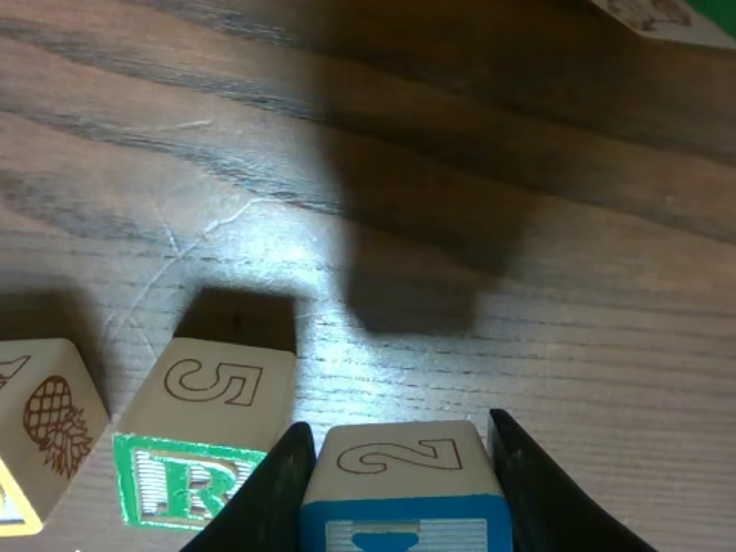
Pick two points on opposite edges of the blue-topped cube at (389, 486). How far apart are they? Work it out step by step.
Real span ≈ 2.9 cm
Edge pixels: (308, 486), (499, 486)
Span in pixels = 499 - 308 = 191 px
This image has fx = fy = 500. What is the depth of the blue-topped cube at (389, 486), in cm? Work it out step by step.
Distance from the camera = focal length * real span / span in pixels = 500 * 2.9 / 191 = 7.6 cm
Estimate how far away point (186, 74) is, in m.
0.089
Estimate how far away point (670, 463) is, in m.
0.139
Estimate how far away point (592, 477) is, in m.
0.142
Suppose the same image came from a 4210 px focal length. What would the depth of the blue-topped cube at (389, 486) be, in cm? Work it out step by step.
Distance from the camera = focal length * real span / span in pixels = 4210 * 2.9 / 191 = 63.9 cm
